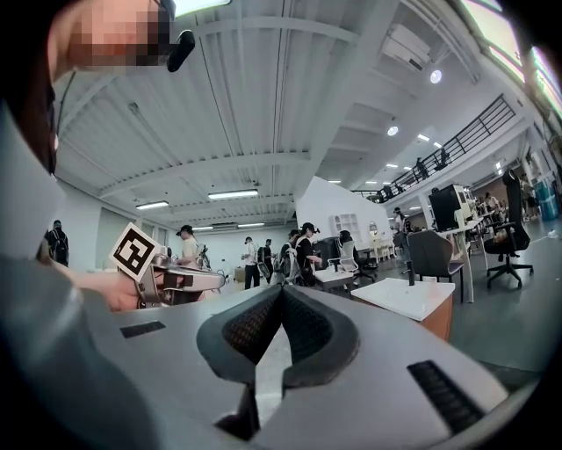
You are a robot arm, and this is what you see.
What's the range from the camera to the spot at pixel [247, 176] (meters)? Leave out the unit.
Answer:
2.951
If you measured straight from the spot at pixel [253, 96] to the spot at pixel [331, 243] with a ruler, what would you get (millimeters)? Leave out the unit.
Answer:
3121
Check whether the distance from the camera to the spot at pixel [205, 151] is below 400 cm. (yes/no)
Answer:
yes
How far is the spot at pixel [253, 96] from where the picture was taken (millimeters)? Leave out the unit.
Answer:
1262
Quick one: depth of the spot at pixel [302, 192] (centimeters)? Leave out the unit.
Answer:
358.3
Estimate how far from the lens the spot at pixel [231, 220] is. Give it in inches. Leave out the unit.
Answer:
188.0
